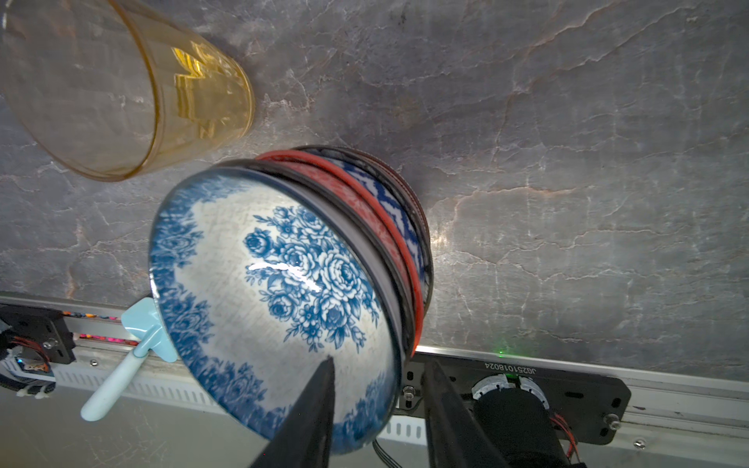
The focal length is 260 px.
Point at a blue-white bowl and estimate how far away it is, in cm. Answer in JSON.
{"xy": [266, 298], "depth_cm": 14.8}
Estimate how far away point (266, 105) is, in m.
0.20
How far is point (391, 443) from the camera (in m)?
0.30
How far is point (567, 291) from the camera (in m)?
0.21
